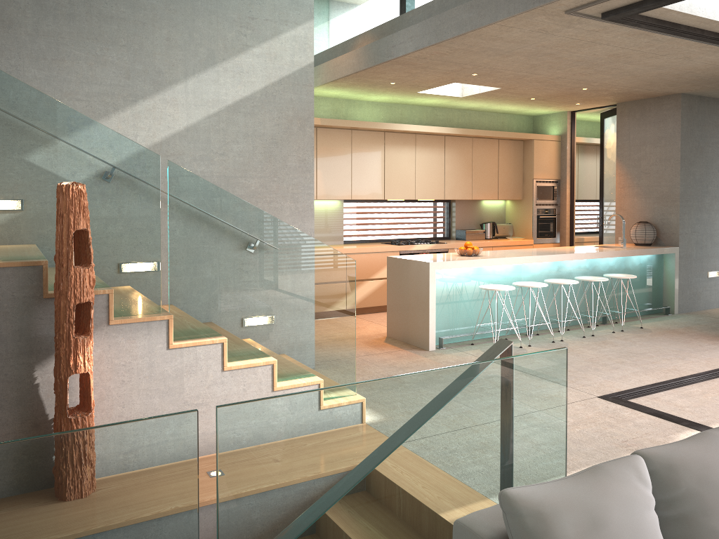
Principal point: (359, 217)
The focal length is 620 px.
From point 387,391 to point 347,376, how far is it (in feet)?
8.01

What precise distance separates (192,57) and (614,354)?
190 inches

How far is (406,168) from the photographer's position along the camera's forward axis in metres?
8.81

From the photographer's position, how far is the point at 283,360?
4037 millimetres

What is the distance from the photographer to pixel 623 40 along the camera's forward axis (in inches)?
218

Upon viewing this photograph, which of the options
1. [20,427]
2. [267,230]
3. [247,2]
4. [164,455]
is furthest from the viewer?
[247,2]

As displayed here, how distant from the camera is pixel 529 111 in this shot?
10.0m

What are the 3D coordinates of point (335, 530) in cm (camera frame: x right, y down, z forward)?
(-7, 92, 183)

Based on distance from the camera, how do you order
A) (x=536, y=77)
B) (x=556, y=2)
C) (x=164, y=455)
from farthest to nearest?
(x=536, y=77)
(x=556, y=2)
(x=164, y=455)

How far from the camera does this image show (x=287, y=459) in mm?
1751

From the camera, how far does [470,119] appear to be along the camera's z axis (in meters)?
9.87

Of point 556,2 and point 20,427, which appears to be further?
point 556,2

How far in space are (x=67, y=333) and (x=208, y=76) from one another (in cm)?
263

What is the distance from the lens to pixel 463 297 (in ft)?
22.0

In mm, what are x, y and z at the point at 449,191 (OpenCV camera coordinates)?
(1328, -389, 9202)

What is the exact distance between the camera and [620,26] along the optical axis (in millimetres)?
5079

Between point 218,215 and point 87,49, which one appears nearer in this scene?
point 218,215

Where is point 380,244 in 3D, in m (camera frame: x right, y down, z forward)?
(0.30, 0.38, 8.74)

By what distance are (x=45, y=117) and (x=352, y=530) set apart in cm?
265

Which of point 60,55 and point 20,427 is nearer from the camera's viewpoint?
point 20,427

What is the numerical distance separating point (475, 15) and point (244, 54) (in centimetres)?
195

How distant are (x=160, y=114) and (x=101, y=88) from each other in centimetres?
46

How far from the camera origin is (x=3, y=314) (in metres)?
3.17
